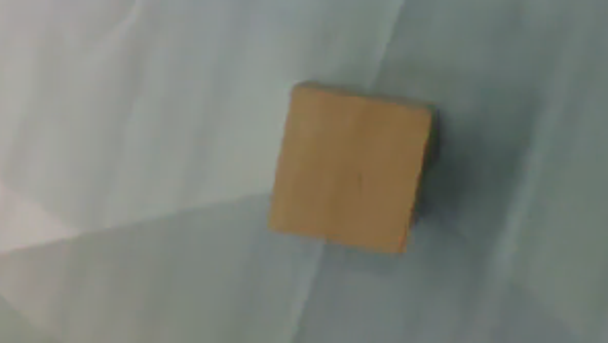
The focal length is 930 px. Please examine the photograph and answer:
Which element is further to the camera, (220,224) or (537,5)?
(220,224)

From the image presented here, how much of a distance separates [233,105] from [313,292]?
0.232ft

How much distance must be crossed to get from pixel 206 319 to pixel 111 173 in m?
0.06

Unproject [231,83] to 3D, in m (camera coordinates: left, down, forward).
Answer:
(0.025, -0.030, 0.319)

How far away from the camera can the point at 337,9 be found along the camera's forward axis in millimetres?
312

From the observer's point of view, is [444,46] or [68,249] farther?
[68,249]

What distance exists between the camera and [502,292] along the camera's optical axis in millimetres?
319

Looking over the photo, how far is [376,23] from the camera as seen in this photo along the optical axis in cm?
31.2

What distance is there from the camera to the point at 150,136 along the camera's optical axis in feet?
1.06

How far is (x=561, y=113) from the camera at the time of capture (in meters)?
0.31

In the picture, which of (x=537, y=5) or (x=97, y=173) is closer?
(x=537, y=5)

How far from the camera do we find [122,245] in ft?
1.08

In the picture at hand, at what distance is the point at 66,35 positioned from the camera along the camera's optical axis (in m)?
0.32

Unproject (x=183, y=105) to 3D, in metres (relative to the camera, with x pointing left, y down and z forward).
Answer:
(0.041, -0.023, 0.322)

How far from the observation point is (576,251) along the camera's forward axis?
31.5 cm

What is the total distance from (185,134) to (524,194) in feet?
0.39

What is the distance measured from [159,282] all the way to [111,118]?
0.06 metres

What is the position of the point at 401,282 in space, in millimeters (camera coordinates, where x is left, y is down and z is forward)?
(-34, 38, 322)

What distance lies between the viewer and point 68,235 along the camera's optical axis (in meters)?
0.33

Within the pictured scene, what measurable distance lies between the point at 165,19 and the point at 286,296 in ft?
0.34

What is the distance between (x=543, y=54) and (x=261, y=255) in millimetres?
119
